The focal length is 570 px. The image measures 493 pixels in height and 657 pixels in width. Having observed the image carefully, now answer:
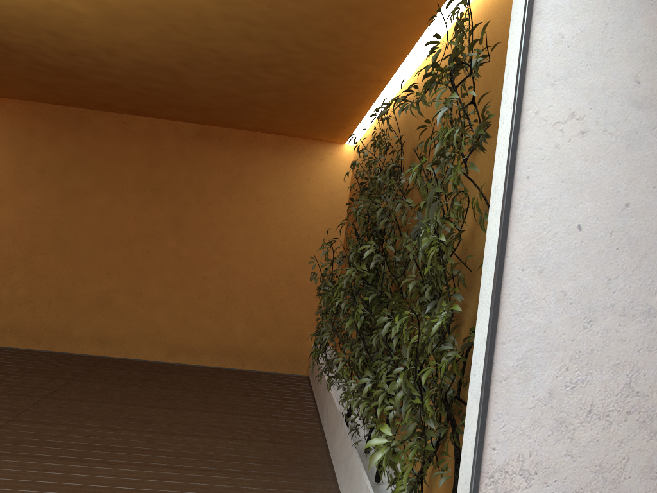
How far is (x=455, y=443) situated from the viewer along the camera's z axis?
2134 millimetres

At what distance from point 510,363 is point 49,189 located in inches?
265

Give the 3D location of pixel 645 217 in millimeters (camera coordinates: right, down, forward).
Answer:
(915, -84, 1644)

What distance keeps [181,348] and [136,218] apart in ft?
5.63

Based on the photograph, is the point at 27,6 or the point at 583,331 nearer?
the point at 583,331

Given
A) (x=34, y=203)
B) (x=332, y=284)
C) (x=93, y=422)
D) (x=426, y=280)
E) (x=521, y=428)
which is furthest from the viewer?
(x=34, y=203)

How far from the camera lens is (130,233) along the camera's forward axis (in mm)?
7053

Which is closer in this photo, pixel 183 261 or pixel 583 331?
pixel 583 331

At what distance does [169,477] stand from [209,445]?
671 mm

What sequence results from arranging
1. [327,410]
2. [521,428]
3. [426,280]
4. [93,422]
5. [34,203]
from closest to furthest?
[521,428] < [426,280] < [93,422] < [327,410] < [34,203]

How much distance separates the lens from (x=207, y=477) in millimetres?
3793

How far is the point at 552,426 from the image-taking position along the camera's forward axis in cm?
162

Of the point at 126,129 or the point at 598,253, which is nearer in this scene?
the point at 598,253

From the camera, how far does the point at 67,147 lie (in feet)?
22.9

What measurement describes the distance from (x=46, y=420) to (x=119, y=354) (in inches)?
101

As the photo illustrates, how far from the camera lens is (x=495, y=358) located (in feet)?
5.25

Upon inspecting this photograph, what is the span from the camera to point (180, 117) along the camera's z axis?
22.4 ft

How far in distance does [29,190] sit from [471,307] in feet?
20.5

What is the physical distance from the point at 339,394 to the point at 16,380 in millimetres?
3131

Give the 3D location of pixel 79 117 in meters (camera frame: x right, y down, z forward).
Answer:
(-3.06, -1.58, 6.99)

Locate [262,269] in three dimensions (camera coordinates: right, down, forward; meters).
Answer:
(-0.84, 0.30, 7.21)

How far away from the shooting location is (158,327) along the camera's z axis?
709 cm

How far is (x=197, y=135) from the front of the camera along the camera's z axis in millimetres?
7128
